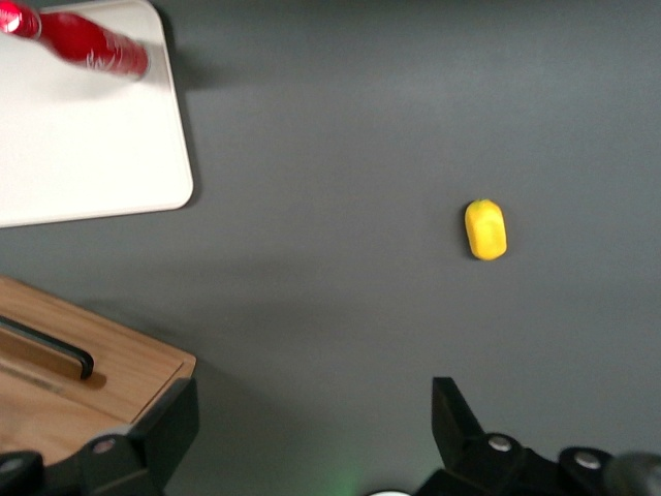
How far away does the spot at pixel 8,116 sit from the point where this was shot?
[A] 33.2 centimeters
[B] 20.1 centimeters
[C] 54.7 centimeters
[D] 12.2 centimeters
[C]
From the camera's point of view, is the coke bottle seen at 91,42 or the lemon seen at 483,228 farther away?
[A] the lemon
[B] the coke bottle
[A]
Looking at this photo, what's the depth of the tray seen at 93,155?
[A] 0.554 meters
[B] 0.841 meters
[A]
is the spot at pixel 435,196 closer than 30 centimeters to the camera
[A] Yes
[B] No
[B]
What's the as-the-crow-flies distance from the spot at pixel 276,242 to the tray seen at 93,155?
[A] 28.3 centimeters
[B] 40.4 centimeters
[A]
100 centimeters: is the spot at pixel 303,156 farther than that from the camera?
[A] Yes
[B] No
[B]
